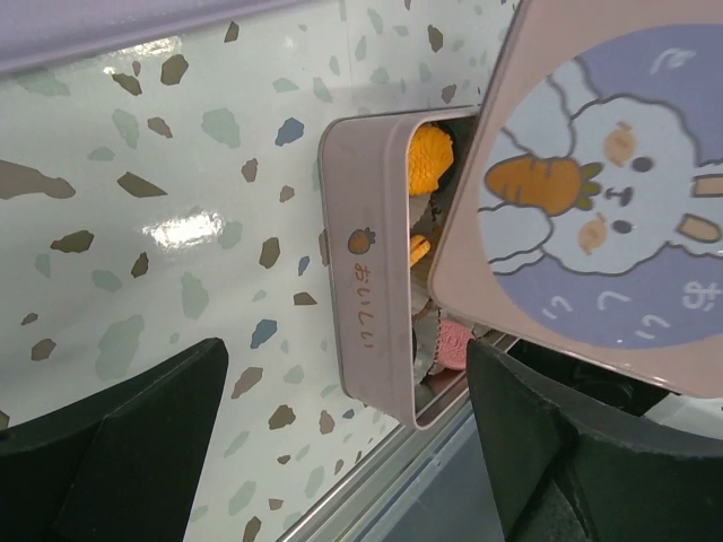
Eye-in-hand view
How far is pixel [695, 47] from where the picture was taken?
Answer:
188mm
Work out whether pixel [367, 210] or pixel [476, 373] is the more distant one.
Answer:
Pixel [367, 210]
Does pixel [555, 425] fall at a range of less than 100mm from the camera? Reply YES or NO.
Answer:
YES
